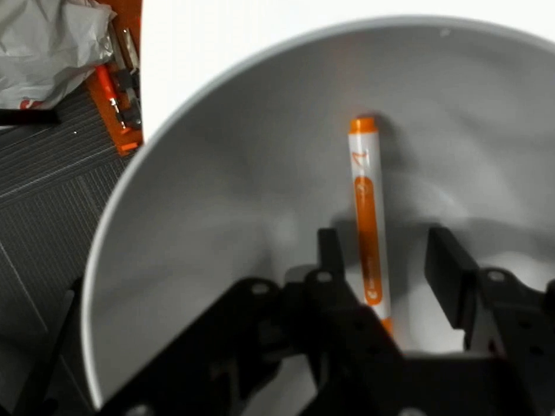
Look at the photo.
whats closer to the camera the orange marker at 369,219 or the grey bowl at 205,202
grey bowl
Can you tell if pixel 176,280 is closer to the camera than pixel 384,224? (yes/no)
yes
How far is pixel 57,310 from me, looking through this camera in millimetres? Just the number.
1023
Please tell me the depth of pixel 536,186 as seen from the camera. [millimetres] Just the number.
148
